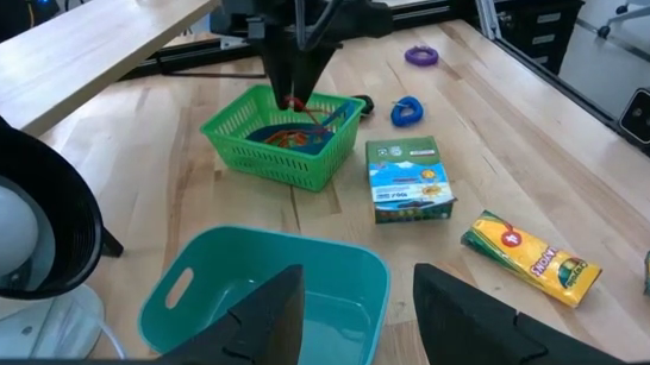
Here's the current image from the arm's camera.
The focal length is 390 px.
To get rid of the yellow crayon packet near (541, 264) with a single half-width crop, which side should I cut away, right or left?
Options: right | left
right
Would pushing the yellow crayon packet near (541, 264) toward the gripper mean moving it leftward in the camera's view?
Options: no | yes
yes
